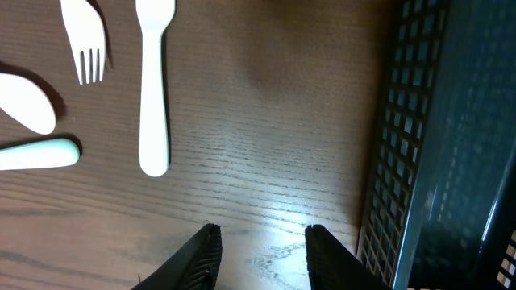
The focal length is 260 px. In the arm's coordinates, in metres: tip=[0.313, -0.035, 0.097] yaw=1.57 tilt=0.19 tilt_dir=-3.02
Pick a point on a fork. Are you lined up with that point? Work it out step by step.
Fork: pixel (81, 17)
Going straight down, the gripper lands at: (262, 152)
Error right in the picture ~ -0.121 m
Error up in the picture ~ 0.094 m
Picture right, in the arm's axes = (cos(yaw), sin(yaw)) = (cos(1.57), sin(1.57)) = (0.001, 1.000)
Picture up, in the arm's axes = (-sin(yaw), cos(yaw)) = (-1.000, 0.001)
Move = error right * picture right + error up * picture up = -0.121 * (0.001, 1.000) + 0.094 * (-1.000, 0.001) = (-0.094, -0.121) m
Target = tip + move = (0.313, -0.035) + (-0.094, -0.121) = (0.219, -0.156) m
Length of the move = sqrt((-0.094)**2 + (-0.121)**2) = 0.153 m
Lined up (within 0.02 m)? 0.153 >= 0.02, so no
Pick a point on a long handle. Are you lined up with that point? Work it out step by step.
Long handle: pixel (153, 138)
Going straight down, the gripper lands at: (262, 152)
Error right in the picture ~ -0.081 m
Error up in the picture ~ 0.011 m
Picture right, in the arm's axes = (cos(yaw), sin(yaw)) = (cos(1.57), sin(1.57)) = (0.001, 1.000)
Picture up, in the arm's axes = (-sin(yaw), cos(yaw)) = (-1.000, 0.001)
Move = error right * picture right + error up * picture up = -0.081 * (0.001, 1.000) + 0.011 * (-1.000, 0.001) = (-0.011, -0.081) m
Target = tip + move = (0.313, -0.035) + (-0.011, -0.081) = (0.302, -0.116) m
Length of the move = sqrt((-0.011)**2 + (-0.081)**2) = 0.082 m
Lined up (within 0.02 m)? 0.082 >= 0.02, so no
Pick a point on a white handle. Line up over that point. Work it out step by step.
White handle: pixel (51, 153)
Going straight down, the gripper lands at: (262, 152)
Error right in the picture ~ -0.163 m
Error up in the picture ~ -0.002 m
Picture right, in the arm's axes = (cos(yaw), sin(yaw)) = (cos(1.57), sin(1.57)) = (0.001, 1.000)
Picture up, in the arm's axes = (-sin(yaw), cos(yaw)) = (-1.000, 0.001)
Move = error right * picture right + error up * picture up = -0.163 * (0.001, 1.000) + (-0.002) * (-1.000, 0.001) = (0.002, -0.163) m
Target = tip + move = (0.313, -0.035) + (0.002, -0.163) = (0.315, -0.198) m
Length of the move = sqrt(0.002**2 + (-0.163)**2) = 0.163 m
Lined up before the move (within 0.02 m)? 0.163 >= 0.02, so no
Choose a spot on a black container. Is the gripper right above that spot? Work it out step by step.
Black container: pixel (439, 225)
Going straight down, the gripper lands at: (262, 152)
Error right in the picture ~ 0.144 m
Error up in the picture ~ -0.059 m
Picture right, in the arm's axes = (cos(yaw), sin(yaw)) = (cos(1.57), sin(1.57)) = (0.001, 1.000)
Picture up, in the arm's axes = (-sin(yaw), cos(yaw)) = (-1.000, 0.001)
Move = error right * picture right + error up * picture up = 0.144 * (0.001, 1.000) + (-0.059) * (-1.000, 0.001) = (0.059, 0.144) m
Target = tip + move = (0.313, -0.035) + (0.059, 0.144) = (0.372, 0.109) m
Length of the move = sqrt(0.059**2 + 0.144**2) = 0.156 m
Lined up (within 0.02 m)? 0.156 >= 0.02, so no
